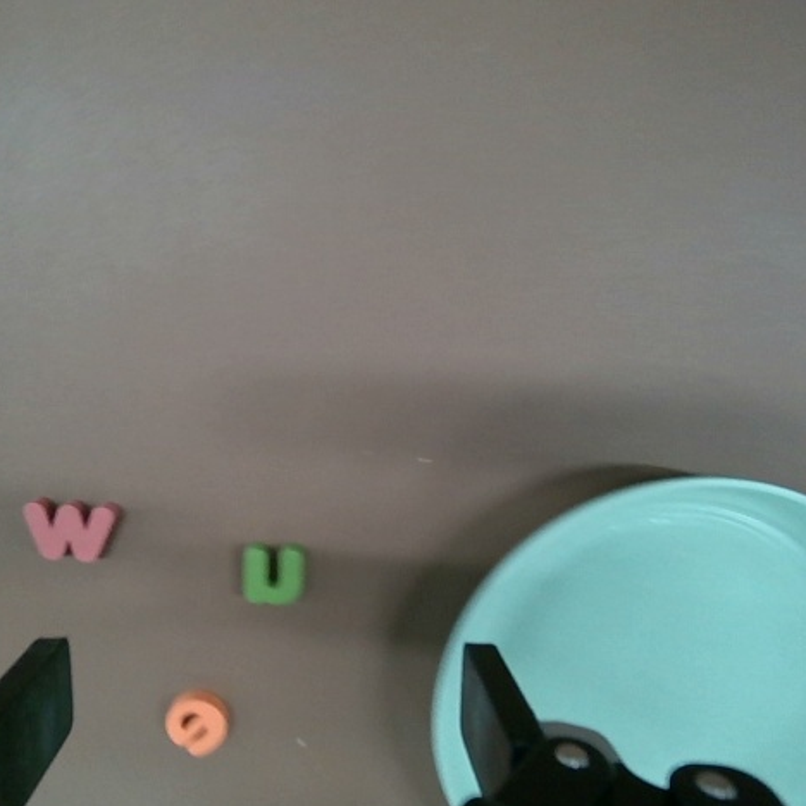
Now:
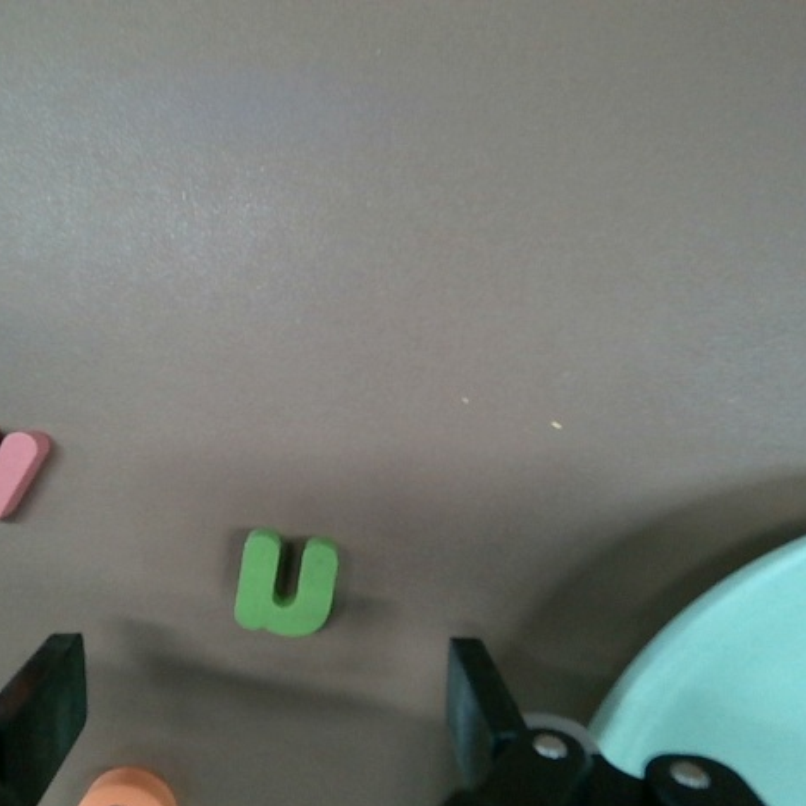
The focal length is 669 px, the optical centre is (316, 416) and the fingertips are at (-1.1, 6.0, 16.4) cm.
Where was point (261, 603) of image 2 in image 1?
[260, 587]
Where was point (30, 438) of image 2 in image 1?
[107, 509]
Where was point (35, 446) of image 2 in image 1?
[110, 513]
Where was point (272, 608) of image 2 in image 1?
[268, 590]
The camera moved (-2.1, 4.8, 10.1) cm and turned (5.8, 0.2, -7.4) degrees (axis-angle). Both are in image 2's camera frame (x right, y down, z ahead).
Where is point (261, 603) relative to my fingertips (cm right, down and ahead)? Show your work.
In image 1: (260, 587)
Lens distortion: small
Without the rotation = (260, 587) rotated by (-5.8, -0.2, 7.4) degrees = (229, 652)
Disparity in y = 652 - 603 = 49 px
Pixels from centre = 652 - 416 = 236 px
Depth = (focal length * move down - pixels from centre * move ahead) / disparity = (669 * 4.8 - 236 * 10.1) / 49 = (3211.2 - 2383.6) / 49 = 827.6 / 49 = 16.9 cm
Right of the camera = (x - centre x) * depth / focal length = (261 - 316) * 16.9 / 669 = -1.4 cm
Down from the camera = (y - centre y) * depth / focal length = (603 - 416) * 16.9 / 669 = 4.7 cm
Offset = (right, down, depth) - fingertips = (-1.4, 4.7, 16.9) - (-1.1, 6.0, 16.4) = (-0.3, -1.3, 0.5) cm
Would the fingertips close on that exact spot? maybe
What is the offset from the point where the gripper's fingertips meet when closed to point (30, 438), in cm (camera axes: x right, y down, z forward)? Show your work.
In image 1: (107, 509)
Lens distortion: small
Without the rotation = (107, 509) rotated by (-5.8, -0.2, 7.4) degrees = (86, 551)
Disparity in y = 551 - 438 = 113 px
Pixels from centre = 551 - 416 = 135 px
Depth = (focal length * move down - pixels from centre * move ahead) / disparity = (669 * 4.8 - 135 * 10.1) / 113 = (3211.2 - 1363.5) / 113 = 1847.7 / 113 = 16.4 cm
Right of the camera = (x - centre x) * depth / focal length = (30 - 316) * 16.4 / 669 = -7.0 cm
Down from the camera = (y - centre y) * depth / focal length = (438 - 416) * 16.4 / 669 = 0.5 cm
Offset = (right, down, depth) - fingertips = (-7.0, 0.5, 16.4) - (-1.1, 6.0, 16.4) = (-5.9, -5.5, 0.0) cm
Would the fingertips close on that exact spot? no
